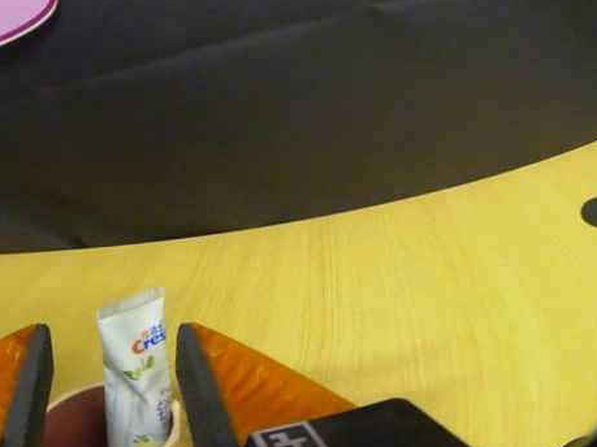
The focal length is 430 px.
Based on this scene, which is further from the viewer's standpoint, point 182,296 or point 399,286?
point 182,296

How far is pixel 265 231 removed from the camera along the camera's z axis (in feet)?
1.56

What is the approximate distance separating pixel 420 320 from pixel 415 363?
0.04 metres

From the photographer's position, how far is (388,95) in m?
0.38

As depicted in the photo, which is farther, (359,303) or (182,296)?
(182,296)

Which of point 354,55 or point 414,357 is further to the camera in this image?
point 354,55

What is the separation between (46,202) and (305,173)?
0.32 meters

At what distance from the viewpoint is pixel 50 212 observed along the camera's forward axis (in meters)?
0.47

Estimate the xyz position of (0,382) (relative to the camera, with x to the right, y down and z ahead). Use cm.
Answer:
(-7.4, 5.6, 8.9)

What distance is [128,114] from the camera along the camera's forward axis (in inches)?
14.81

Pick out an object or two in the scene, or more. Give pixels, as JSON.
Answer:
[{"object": "toothpaste", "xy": [137, 378]}]

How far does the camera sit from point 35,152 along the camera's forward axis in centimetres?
40.1

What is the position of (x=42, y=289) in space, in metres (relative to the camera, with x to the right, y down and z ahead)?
(-0.304, 0.106, 0.449)

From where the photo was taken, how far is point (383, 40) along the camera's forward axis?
34.4 centimetres

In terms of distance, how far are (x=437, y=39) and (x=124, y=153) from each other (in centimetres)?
34.8

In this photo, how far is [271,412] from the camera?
9.9cm

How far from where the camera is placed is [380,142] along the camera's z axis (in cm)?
41.6
